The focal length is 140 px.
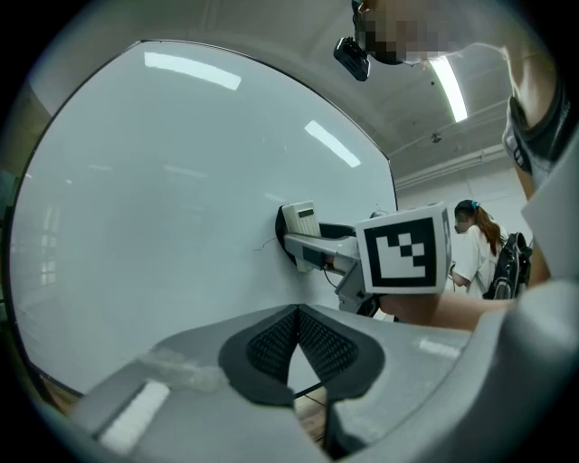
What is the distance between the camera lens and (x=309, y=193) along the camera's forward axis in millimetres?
271

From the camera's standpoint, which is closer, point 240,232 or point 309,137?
point 240,232

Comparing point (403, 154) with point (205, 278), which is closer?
point (205, 278)

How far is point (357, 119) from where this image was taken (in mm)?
1412

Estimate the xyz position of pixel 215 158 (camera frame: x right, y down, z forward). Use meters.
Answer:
(-0.114, -0.114, 0.178)

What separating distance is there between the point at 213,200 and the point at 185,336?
168mm

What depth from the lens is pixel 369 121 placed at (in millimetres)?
1384

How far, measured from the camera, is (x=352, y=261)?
0.12m

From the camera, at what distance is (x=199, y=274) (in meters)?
0.15

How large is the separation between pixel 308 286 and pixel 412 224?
0.651 ft

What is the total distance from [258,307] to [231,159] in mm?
234

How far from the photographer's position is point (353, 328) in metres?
0.06

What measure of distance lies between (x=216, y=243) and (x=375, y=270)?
0.18 meters

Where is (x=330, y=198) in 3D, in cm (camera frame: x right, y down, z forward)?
(9.3, -8.0, 30.3)

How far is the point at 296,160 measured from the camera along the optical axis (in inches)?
10.42

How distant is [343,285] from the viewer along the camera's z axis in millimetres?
132

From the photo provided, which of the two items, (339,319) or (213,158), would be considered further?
(213,158)

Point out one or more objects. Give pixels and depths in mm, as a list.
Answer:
- faint small squiggle [266, 242]: 210 mm
- eraser [299, 221]: 201 mm
